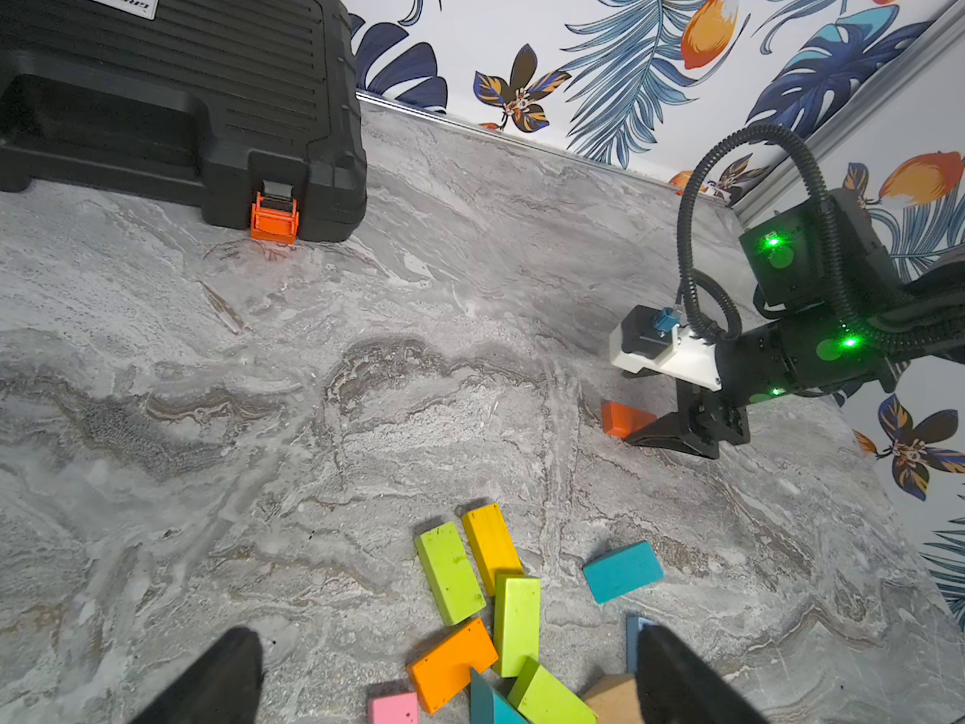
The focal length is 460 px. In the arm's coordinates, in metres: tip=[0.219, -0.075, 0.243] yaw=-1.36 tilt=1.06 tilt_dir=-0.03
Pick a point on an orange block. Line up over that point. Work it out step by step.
Orange block: pixel (441, 674)
Where the gripper would land: (299, 676)
Gap right in the image ≈ 0.088 m
Gap up in the image ≈ 0.002 m
Image right, in the arm's axes = (cos(yaw), sin(yaw)) = (cos(-1.36), sin(-1.36)) = (0.209, -0.978)
Image up, in the arm's axes = (-sin(yaw), cos(yaw)) = (0.978, 0.209)
Move = gap right × image right + gap up × image up = 0.088 × (0.209, -0.978) + 0.002 × (0.978, 0.209) = (0.020, -0.086) m
New position = tip + move = (0.219, -0.075) + (0.020, -0.086) = (0.239, -0.161) m
Distance to move = √(0.020² + (-0.086)²) = 0.088 m
Already lined up (within 0.02 m)? 0.088 ≥ 0.02, so no
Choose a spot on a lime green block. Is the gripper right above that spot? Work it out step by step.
Lime green block: pixel (519, 591)
Where the gripper would land: (299, 676)
Gap right in the image ≈ 0.143 m
Gap up in the image ≈ 0.050 m
Image right, in the arm's axes = (cos(yaw), sin(yaw)) = (cos(-1.36), sin(-1.36)) = (0.209, -0.978)
Image up, in the arm's axes = (-sin(yaw), cos(yaw)) = (0.978, 0.209)
Move = gap right × image right + gap up × image up = 0.143 × (0.209, -0.978) + 0.050 × (0.978, 0.209) = (0.079, -0.129) m
New position = tip + move = (0.219, -0.075) + (0.079, -0.129) = (0.298, -0.204) m
Distance to move = √(0.079² + (-0.129)²) = 0.151 m
Lined up (within 0.02 m)? 0.151 ≥ 0.02, so no
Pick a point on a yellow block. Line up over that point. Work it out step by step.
Yellow block: pixel (486, 527)
Where the gripper would land: (299, 676)
Gap right in the image ≈ 0.123 m
Gap up in the image ≈ 0.094 m
Image right, in the arm's axes = (cos(yaw), sin(yaw)) = (cos(-1.36), sin(-1.36)) = (0.209, -0.978)
Image up, in the arm's axes = (-sin(yaw), cos(yaw)) = (0.978, 0.209)
Move = gap right × image right + gap up × image up = 0.123 × (0.209, -0.978) + 0.094 × (0.978, 0.209) = (0.118, -0.101) m
New position = tip + move = (0.219, -0.075) + (0.118, -0.101) = (0.337, -0.176) m
Distance to move = √(0.118² + (-0.101)²) = 0.155 m
Already lined up (within 0.02 m)? 0.155 ≥ 0.02, so no
